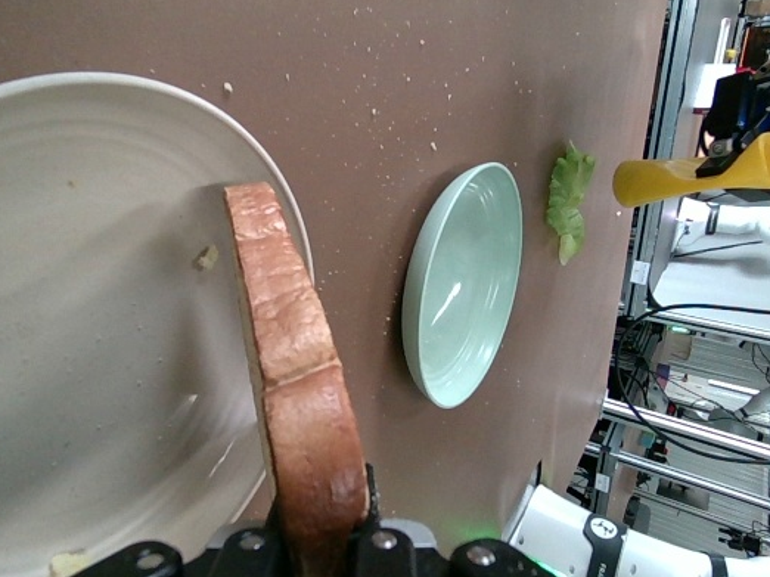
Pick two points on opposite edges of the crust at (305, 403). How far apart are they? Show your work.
True size ≈ 1.8 cm
Endpoints: (264, 410), (348, 397)
Size in the image = √((348 - 264)² + (410 - 397)²) = 85 px
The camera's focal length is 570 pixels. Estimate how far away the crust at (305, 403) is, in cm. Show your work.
Depth = focal length × true size / size in the image = 570 × 1.8 / 85 = 12.1 cm
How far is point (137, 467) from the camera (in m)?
0.23
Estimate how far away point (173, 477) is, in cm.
24.4
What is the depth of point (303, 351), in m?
0.13
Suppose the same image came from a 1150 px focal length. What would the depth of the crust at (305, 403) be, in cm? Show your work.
Depth = focal length × true size / size in the image = 1150 × 1.8 / 85 = 24.4 cm
